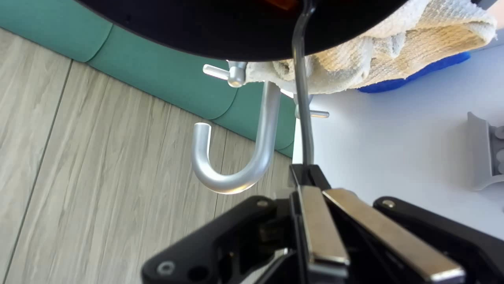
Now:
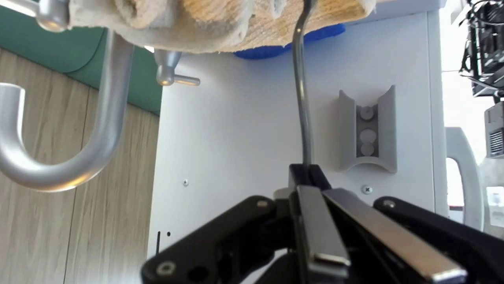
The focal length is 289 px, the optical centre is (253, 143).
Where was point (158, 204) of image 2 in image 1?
hidden
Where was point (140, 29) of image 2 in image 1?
[289, 81]
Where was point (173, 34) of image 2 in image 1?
[310, 81]
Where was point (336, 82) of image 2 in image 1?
[464, 105]
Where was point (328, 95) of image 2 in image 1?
[456, 118]
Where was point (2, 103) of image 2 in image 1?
[199, 136]
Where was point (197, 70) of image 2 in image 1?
[326, 106]
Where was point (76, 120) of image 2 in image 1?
[217, 157]
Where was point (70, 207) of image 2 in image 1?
hidden
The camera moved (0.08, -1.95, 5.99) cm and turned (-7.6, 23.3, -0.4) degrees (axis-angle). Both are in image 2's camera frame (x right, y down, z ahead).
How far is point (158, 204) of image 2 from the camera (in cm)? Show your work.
Same point in image 1: hidden, so can't triangulate
Estimated depth ≈ 33.3 cm
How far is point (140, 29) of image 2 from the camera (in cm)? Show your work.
Same point in image 1: (289, 81)
Lens distortion: small
Without the rotation = (289, 81) rotated by (7.6, -23.3, 0.4) degrees = (169, 36)
Parallax in x = 169 - 140 = 29 px
Pixels from centre = 169 - 253 = -84 px
Depth = (focal length × move right - pixels from centre × move ahead) / parallax = (289 × 0.08 - (-84) × 5.99) / 29 = (23.12 - (-503.16)) / 29 = 526.28 / 29 = 18.1 cm
